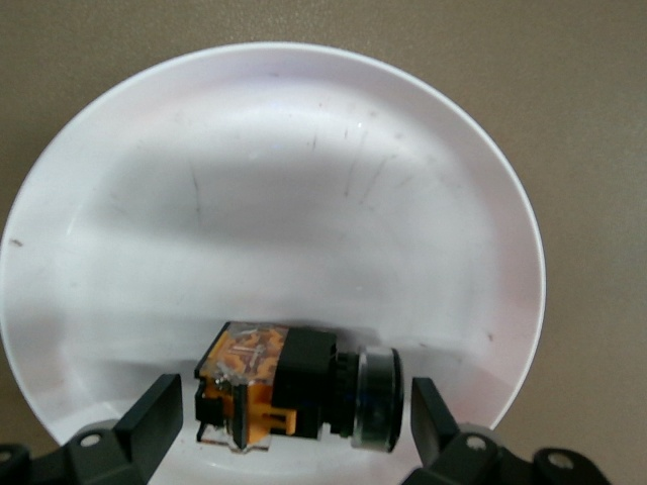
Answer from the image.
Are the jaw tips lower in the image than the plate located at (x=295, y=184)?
Yes.
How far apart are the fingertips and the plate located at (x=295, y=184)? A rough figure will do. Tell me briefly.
Something like 8cm.
